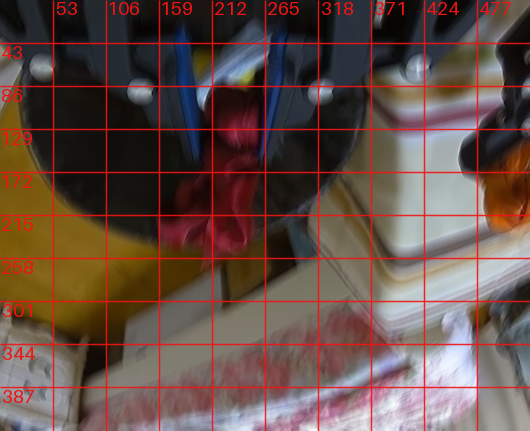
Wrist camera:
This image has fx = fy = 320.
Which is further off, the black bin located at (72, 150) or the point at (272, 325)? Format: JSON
{"estimate": "point at (272, 325)"}
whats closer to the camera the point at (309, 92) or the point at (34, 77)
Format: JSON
{"estimate": "point at (309, 92)"}
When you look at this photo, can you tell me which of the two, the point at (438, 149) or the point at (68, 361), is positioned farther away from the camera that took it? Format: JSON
{"estimate": "point at (68, 361)"}
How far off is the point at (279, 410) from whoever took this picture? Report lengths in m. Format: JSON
{"estimate_m": 0.711}
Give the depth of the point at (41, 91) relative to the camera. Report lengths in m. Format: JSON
{"estimate_m": 0.189}
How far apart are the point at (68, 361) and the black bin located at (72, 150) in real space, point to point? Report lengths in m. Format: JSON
{"estimate_m": 1.587}
